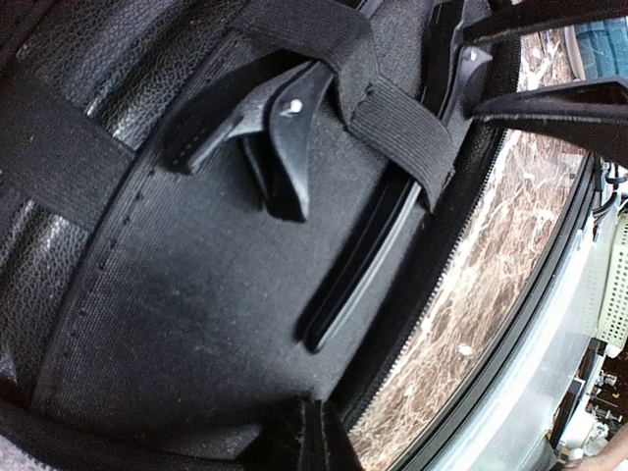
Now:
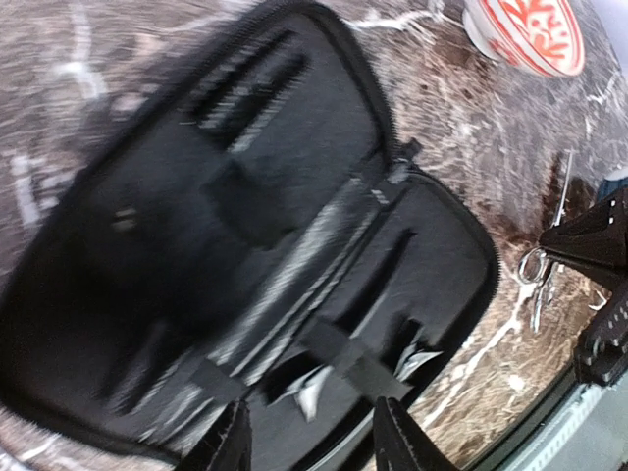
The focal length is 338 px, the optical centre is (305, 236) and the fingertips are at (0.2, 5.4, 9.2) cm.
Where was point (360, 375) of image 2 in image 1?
[377, 120]
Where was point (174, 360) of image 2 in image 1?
out of view
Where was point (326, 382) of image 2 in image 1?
[315, 131]
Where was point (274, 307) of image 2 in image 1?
out of view
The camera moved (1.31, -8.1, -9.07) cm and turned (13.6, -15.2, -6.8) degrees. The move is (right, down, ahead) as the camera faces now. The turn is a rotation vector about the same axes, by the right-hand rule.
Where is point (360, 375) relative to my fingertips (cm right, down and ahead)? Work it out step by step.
Same point in image 1: (377, 120)
Lens distortion: too large to triangulate
Estimated depth ≈ 16.9 cm
Right of the camera ≈ 2.9 cm
Down from the camera ≈ 7.4 cm
From the fingertips = (right, down, depth) - fingertips = (2.9, 7.4, 16.9) - (0.2, 5.4, 9.2) = (2.7, 2.0, 7.7) cm
Between the fingers? no
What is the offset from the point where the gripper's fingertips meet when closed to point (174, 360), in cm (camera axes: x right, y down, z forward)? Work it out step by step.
Same point in image 1: out of view, so can't triangulate
Estimated depth ≈ 13.5 cm
Right of the camera ≈ -5.8 cm
Down from the camera ≈ 5.5 cm
From the fingertips = (right, down, depth) - fingertips = (-5.8, 5.5, 13.5) - (0.2, 5.4, 9.2) = (-6.0, 0.1, 4.3) cm
Between the fingers? no
